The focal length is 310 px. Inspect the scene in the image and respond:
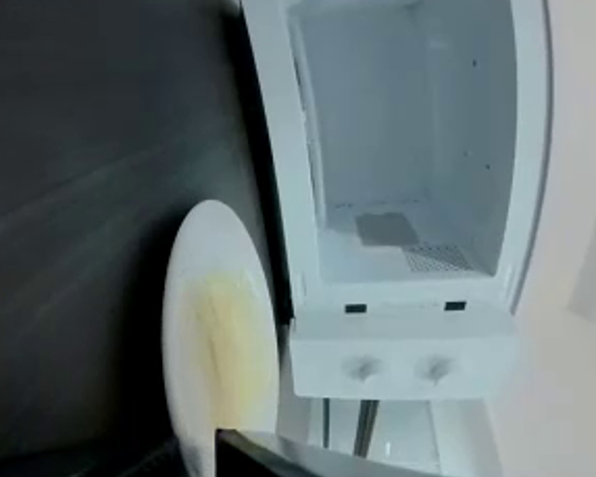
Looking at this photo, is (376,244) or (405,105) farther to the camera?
(405,105)

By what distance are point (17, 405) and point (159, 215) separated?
9.2cm

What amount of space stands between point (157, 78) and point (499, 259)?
32.4 centimetres

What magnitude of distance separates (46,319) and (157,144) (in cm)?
8.6

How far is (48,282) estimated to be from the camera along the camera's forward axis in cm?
6.0

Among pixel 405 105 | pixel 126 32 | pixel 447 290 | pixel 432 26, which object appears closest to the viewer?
pixel 126 32

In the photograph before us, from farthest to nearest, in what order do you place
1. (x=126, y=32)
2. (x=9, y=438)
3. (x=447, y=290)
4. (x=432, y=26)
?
(x=432, y=26) > (x=447, y=290) > (x=126, y=32) > (x=9, y=438)

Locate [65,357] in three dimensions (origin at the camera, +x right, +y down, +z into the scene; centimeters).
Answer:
(-5.8, 3.0, 6.2)

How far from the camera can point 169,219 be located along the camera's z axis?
133 millimetres

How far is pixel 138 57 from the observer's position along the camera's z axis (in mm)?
110

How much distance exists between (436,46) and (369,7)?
104 mm

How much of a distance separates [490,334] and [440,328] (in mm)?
52

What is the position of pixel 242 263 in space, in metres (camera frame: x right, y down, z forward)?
(-0.030, 0.014, 0.174)

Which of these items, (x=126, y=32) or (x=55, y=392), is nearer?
(x=55, y=392)

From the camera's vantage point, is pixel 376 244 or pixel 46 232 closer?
pixel 46 232

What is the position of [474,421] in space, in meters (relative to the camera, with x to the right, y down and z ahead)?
(1.907, 1.778, 2.913)

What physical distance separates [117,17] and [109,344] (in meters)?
0.120

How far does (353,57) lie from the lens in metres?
0.458

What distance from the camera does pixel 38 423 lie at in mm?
49

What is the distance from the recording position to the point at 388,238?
0.410 meters

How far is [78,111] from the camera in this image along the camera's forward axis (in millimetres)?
75

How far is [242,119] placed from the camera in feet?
0.862

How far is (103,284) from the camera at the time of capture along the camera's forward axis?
0.265 feet
